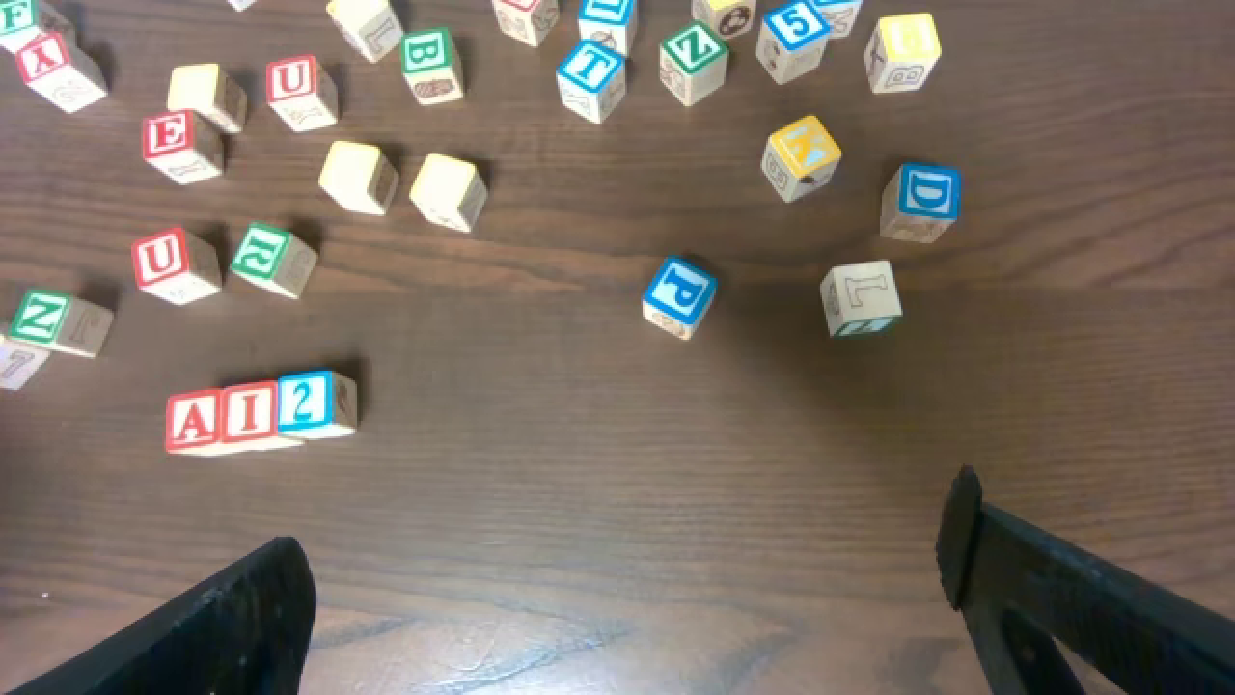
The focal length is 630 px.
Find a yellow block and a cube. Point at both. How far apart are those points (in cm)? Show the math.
Yellow block: at (807, 147), depth: about 34.2 cm
Cube: at (680, 296), depth: about 32.5 cm
Difference across the image: about 11.0 cm
Depth difference = 34.2 - 32.5 = 1.7 cm
Total distance = sqrt(difference across the image^2 + depth difference^2) = sqrt(11.0^2 + 1.7^2) = 11.1 cm
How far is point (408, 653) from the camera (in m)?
0.317
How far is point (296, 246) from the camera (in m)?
0.355
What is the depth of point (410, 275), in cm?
37.2
